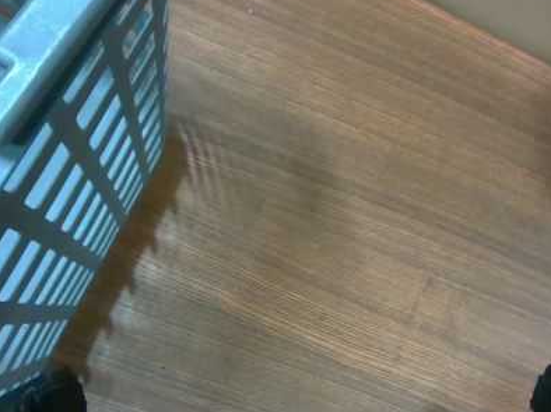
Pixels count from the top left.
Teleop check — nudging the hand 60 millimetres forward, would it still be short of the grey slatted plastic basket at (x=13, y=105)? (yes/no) no
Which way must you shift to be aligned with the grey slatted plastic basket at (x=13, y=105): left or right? Left, I think.
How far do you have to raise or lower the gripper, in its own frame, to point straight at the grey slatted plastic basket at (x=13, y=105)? The gripper should go 50 millimetres up.
